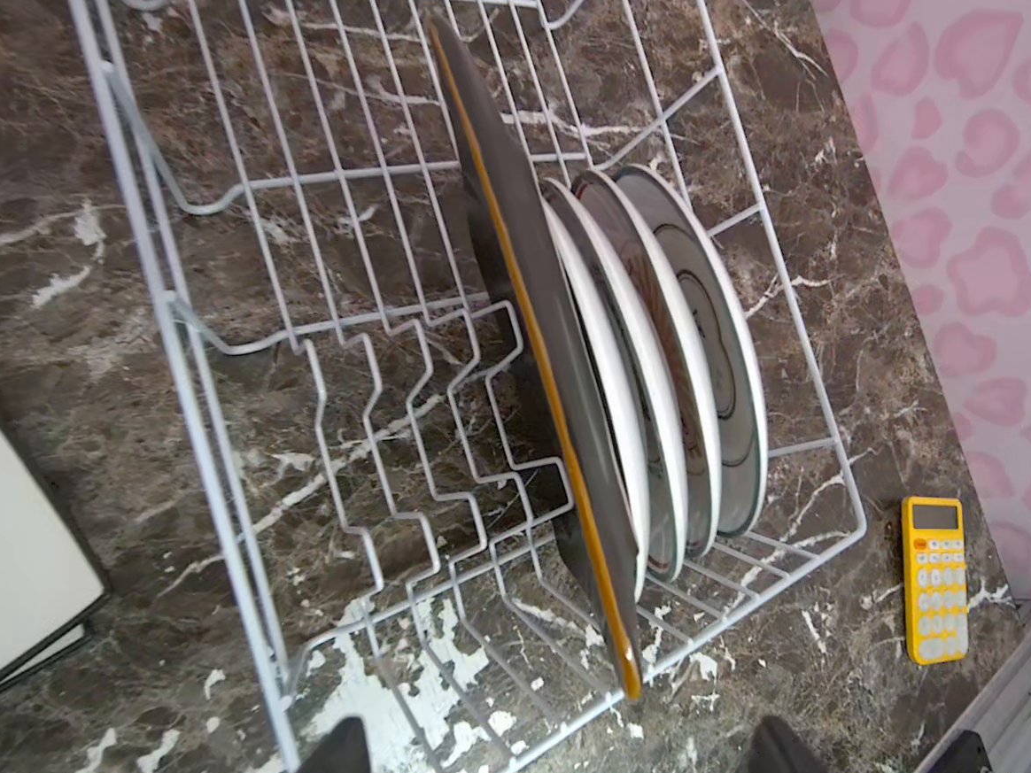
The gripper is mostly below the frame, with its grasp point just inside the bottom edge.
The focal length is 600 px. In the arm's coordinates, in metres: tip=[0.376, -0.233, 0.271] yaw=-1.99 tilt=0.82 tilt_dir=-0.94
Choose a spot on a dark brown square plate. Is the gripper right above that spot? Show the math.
Dark brown square plate: pixel (520, 294)
Spot straight below the gripper: (317, 616)
Gap right in the picture ≈ 0.018 m
Gap up in the picture ≈ 0.095 m
Picture right, in the arm's axes = (cos(yaw), sin(yaw)) = (cos(-1.99), sin(-1.99)) = (-0.407, -0.913)
Picture up, in the arm's axes = (-sin(yaw), cos(yaw)) = (0.913, -0.407)
Move = gap right * picture right + gap up * picture up = 0.018 * (-0.407, -0.913) + 0.095 * (0.913, -0.407) = (0.079, -0.055) m
Goal = tip + move = (0.376, -0.233) + (0.079, -0.055) = (0.455, -0.288) m
Distance to move = sqrt(0.079^2 + (-0.055)^2) = 0.096 m
Lined up (within 0.02 m)? 0.096 >= 0.02, so no
